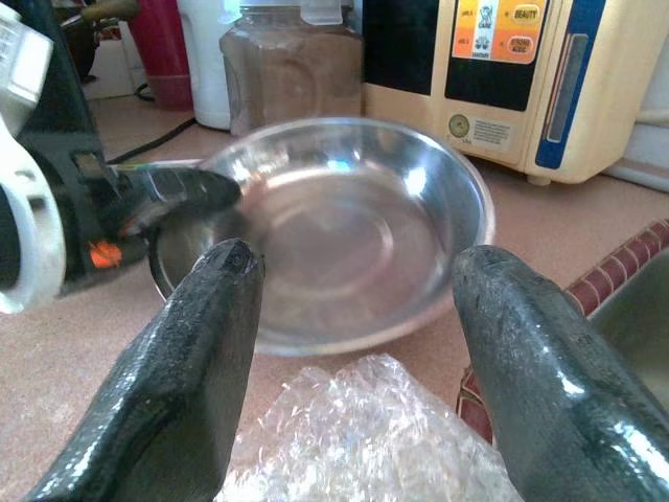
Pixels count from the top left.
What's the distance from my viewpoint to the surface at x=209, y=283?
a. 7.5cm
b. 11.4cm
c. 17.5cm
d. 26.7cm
a
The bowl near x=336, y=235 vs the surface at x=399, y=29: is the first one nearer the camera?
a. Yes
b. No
a
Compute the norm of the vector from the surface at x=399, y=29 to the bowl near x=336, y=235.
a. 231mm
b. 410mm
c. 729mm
a
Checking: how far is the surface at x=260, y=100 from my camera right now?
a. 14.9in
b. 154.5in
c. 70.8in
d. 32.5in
a
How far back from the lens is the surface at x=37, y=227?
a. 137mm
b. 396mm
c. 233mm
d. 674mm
a
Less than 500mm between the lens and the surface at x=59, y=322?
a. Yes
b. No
a
